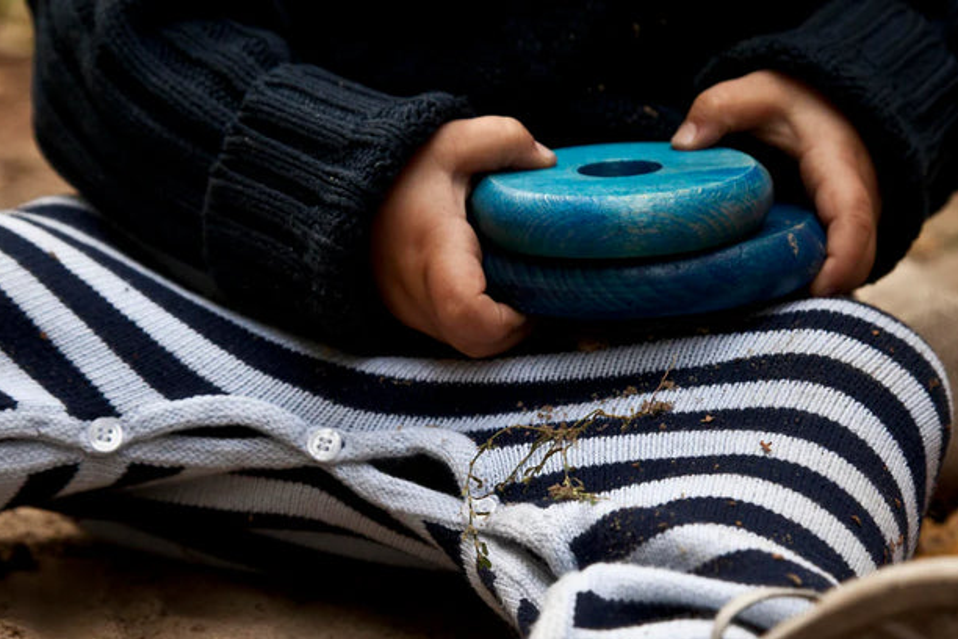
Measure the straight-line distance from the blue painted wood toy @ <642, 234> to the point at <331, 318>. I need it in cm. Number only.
9.7
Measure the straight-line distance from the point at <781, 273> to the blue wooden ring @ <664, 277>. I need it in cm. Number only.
3.6
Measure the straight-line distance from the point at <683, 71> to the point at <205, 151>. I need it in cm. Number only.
15.2
